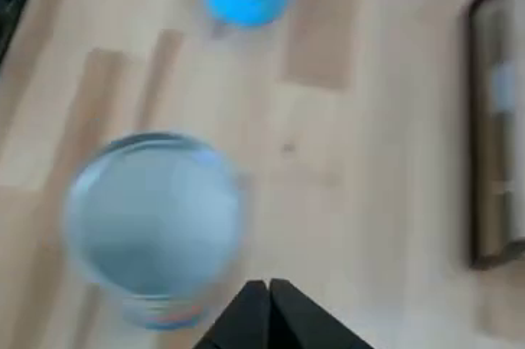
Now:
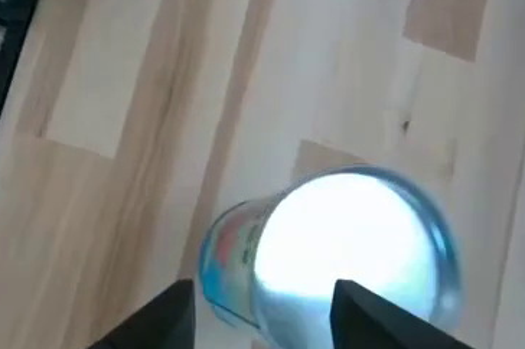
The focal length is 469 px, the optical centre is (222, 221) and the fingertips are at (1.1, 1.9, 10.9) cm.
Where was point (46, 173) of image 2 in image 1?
out of view
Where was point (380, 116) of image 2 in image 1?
[266, 144]
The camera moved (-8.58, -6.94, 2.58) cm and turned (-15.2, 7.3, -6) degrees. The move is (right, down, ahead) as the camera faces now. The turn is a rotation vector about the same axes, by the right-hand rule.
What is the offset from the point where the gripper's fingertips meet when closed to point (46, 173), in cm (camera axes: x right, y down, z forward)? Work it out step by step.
Match in image 1: out of view, so can't triangulate
Depth ≈ 21.8 cm
Right of the camera = (x - centre x) · depth / focal length = (46 - 222) · 21.8 / 469 = -8.2 cm
Down from the camera = (y - centre y) · depth / focal length = (173 - 221) · 21.8 / 469 = -2.2 cm
Offset = (right, down, depth) - fingertips = (-8.2, -2.2, 21.8) - (1.1, 1.9, 10.9) = (-9.3, -4.1, 10.9) cm
Between the fingers? no
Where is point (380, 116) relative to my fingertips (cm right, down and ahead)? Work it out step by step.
Match in image 1: (266, 144)
Lens distortion: small
Without the rotation = (266, 144) rotated by (15.2, -7.3, 6) degrees = (222, 10)
Disparity in x = 222 - 380 = -158 px
Pixels from centre = 222 - 222 = 0 px
Depth = (focal length · move right - pixels from centre · move ahead) / disparity = (469 · (-8.58) - 0 · 2.58) / (-158) = (-4024.02 - 0) / (-158) = -4024.02 / (-158) = 25.5 cm
Right of the camera = (x - centre x) · depth / focal length = (380 - 222) · 25.5 / 469 = 8.6 cm
Down from the camera = (y - centre y) · depth / focal length = (116 - 221) · 25.5 / 469 = -5.7 cm
Offset = (right, down, depth) - fingertips = (8.6, -5.7, 25.5) - (1.1, 1.9, 10.9) = (7.5, -7.6, 14.6) cm
Between the fingers? no
